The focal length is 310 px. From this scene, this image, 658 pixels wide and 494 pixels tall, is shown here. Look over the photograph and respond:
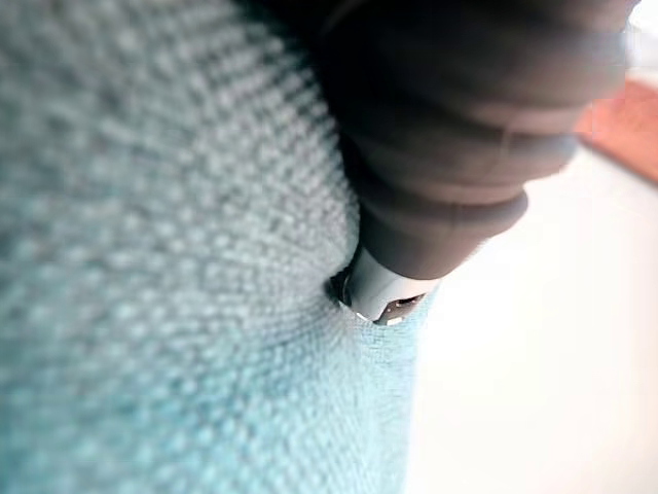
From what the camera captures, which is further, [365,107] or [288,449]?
[288,449]

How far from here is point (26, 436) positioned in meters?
0.05

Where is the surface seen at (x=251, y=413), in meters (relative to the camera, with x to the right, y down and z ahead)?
(-0.020, 0.036, 0.072)

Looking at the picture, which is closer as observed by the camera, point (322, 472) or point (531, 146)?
point (531, 146)

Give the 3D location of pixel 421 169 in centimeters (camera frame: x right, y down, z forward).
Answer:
(1.7, -1.8, 6.3)

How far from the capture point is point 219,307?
0.06 meters

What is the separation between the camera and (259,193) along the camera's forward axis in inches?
2.45

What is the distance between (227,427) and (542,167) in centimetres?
8.5

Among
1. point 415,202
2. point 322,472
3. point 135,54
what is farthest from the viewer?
point 322,472

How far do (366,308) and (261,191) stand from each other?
47mm

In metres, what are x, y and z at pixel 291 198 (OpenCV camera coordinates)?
(-0.010, -0.012, 0.067)

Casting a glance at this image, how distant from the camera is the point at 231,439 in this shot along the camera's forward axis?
0.07 meters

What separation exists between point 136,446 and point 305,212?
5.3 centimetres

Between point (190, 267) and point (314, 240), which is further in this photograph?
point (314, 240)

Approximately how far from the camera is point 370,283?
0.08 metres

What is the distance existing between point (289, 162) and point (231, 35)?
2.3 centimetres

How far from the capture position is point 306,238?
75 mm

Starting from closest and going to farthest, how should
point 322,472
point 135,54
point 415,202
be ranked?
point 135,54 → point 415,202 → point 322,472

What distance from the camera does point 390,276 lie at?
8.1cm

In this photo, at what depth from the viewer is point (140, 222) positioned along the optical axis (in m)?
0.05

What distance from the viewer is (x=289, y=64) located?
0.06 m

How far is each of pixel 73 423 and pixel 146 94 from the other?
5.3cm

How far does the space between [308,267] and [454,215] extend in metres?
0.04
